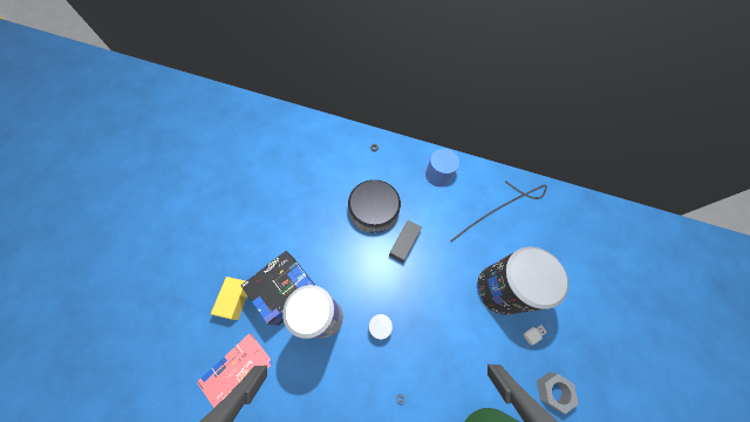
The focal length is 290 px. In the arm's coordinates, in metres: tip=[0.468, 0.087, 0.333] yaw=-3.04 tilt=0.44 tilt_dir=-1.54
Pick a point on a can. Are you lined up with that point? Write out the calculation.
Can: pixel (312, 313)
Going straight down, the gripper lands at: (370, 347)
Offset right in the image: about -0.062 m
Offset up in the image: about 0.035 m
Image right, in the arm's axes = (cos(yaw), sin(yaw)) = (cos(-3.04), sin(-3.04)) = (-0.995, -0.101)
Image up, in the arm's axes = (-sin(yaw), cos(yaw)) = (0.101, -0.995)
Move = offset right * image right + offset up * image up = -0.062 * (-0.995, -0.101) + 0.035 * (0.101, -0.995) = (0.065, -0.029) m
Goal = tip + move = (0.468, 0.087) + (0.065, -0.029) = (0.533, 0.058) m
Distance to move = sqrt(0.065^2 + (-0.029)^2) = 0.071 m
Lined up (within 0.02 m)? 0.071 >= 0.02, so no
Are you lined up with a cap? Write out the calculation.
Cap: pixel (380, 326)
Going straight down, the gripper lands at: (370, 347)
Offset right in the image: about 0.014 m
Offset up in the image: about 0.026 m
Image right, in the arm's axes = (cos(yaw), sin(yaw)) = (cos(-3.04), sin(-3.04)) = (-0.995, -0.101)
Image up, in the arm's axes = (-sin(yaw), cos(yaw)) = (0.101, -0.995)
Move = offset right * image right + offset up * image up = 0.014 * (-0.995, -0.101) + 0.026 * (0.101, -0.995) = (-0.011, -0.027) m
Goal = tip + move = (0.468, 0.087) + (-0.011, -0.027) = (0.457, 0.060) m
Distance to move = sqrt((-0.011)^2 + (-0.027)^2) = 0.029 m
Lined up (within 0.02 m)? 0.029 >= 0.02, so no
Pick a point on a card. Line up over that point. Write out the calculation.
Card: pixel (232, 369)
Going straight down, the gripper lands at: (370, 347)
Offset right in the image: about -0.188 m
Offset up in the image: about -0.026 m
Image right, in the arm's axes = (cos(yaw), sin(yaw)) = (cos(-3.04), sin(-3.04)) = (-0.995, -0.101)
Image up, in the arm's axes = (-sin(yaw), cos(yaw)) = (0.101, -0.995)
Move = offset right * image right + offset up * image up = -0.188 * (-0.995, -0.101) + (-0.026) * (0.101, -0.995) = (0.184, 0.045) m
Goal = tip + move = (0.468, 0.087) + (0.184, 0.045) = (0.652, 0.132) m
Distance to move = sqrt(0.184^2 + 0.045^2) = 0.189 m
Already lined up (within 0.02 m)? 0.189 >= 0.02, so no
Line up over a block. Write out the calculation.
Block: pixel (404, 242)
Going straight down, the gripper lands at: (370, 347)
Offset right in the image: about 0.053 m
Offset up in the image: about 0.148 m
Image right, in the arm's axes = (cos(yaw), sin(yaw)) = (cos(-3.04), sin(-3.04)) = (-0.995, -0.101)
Image up, in the arm's axes = (-sin(yaw), cos(yaw)) = (0.101, -0.995)
Move = offset right * image right + offset up * image up = 0.053 * (-0.995, -0.101) + 0.148 * (0.101, -0.995) = (-0.038, -0.153) m
Goal = tip + move = (0.468, 0.087) + (-0.038, -0.153) = (0.430, -0.066) m
Distance to move = sqrt((-0.038)^2 + (-0.153)^2) = 0.158 m
Already lined up (within 0.02 m)? 0.158 >= 0.02, so no
